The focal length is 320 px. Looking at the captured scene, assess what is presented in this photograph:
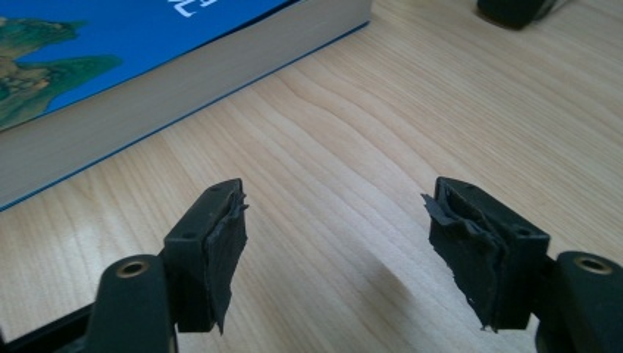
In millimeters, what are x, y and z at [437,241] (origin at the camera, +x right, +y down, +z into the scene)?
(35, 18, 89)

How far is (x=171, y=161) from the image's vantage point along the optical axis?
0.146 metres

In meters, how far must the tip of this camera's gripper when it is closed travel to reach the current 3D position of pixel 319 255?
0.027

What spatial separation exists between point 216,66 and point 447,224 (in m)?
0.125

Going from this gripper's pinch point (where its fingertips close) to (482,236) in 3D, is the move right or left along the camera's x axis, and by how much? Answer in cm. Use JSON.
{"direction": "right", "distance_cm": 2.9}

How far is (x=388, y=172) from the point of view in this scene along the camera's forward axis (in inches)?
5.77

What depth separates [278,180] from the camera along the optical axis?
14.2 cm

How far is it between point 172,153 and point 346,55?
11.5 centimetres

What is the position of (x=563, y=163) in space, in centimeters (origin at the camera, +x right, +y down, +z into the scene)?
(12.2, -0.6, 15.3)

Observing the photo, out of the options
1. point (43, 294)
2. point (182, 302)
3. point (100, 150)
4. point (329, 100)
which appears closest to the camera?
point (182, 302)

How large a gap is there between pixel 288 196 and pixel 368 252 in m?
0.040

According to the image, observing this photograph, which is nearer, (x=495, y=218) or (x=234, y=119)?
(x=495, y=218)

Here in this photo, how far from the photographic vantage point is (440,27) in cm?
21.3

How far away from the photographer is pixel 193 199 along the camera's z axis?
0.136 metres

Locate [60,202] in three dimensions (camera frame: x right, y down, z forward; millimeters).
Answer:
(-105, 11, 133)

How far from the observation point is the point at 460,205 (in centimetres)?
8.1

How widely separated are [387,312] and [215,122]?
0.116 metres

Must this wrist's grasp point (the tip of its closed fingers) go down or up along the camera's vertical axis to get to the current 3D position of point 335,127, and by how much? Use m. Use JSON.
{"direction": "up", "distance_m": 0.031}

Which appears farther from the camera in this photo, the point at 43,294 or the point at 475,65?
the point at 475,65

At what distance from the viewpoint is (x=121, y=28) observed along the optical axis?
14.5 cm

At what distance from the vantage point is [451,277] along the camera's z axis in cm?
12.1

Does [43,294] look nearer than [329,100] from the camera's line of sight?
Yes

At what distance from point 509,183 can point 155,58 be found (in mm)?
165

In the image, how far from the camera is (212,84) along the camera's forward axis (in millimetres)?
158

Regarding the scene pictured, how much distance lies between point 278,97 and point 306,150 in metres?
0.039

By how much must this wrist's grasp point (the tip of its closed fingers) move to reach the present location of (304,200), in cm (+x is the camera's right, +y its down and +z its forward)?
(-1.1, 0.4, 2.5)

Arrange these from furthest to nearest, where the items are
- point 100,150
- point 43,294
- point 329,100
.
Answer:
point 329,100 → point 100,150 → point 43,294
